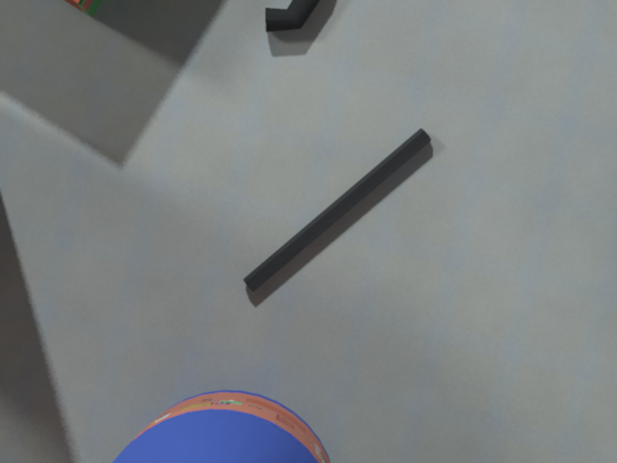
The z-distance from the camera to pixel [275, 424] is 587 mm.
The camera sees pixel [396, 164] at a depth of 678 mm.
Along the camera's viewing axis, pixel [293, 457] is 566 mm out.
Between pixel [264, 449] and pixel [172, 170], the one lying at greater depth is pixel [172, 170].
In this image, the depth of pixel [327, 444] is roughly 681 mm.
